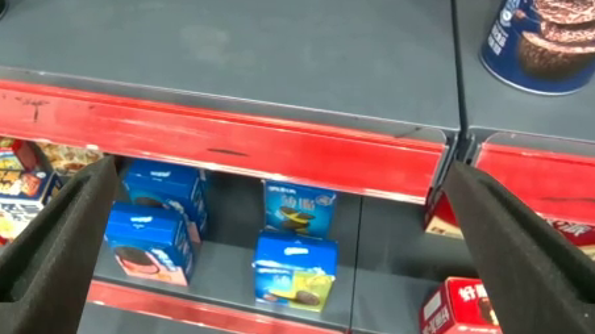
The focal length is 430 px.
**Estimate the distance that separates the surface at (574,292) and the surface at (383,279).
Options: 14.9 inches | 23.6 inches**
23.6 inches

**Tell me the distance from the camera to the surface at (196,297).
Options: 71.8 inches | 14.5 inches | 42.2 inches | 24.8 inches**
24.8 inches

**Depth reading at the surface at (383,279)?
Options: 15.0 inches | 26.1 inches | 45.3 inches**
26.1 inches

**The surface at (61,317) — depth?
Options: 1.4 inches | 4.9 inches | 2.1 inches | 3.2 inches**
3.2 inches

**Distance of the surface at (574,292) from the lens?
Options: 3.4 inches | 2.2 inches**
3.4 inches

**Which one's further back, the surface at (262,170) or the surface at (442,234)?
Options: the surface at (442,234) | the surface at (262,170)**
the surface at (442,234)

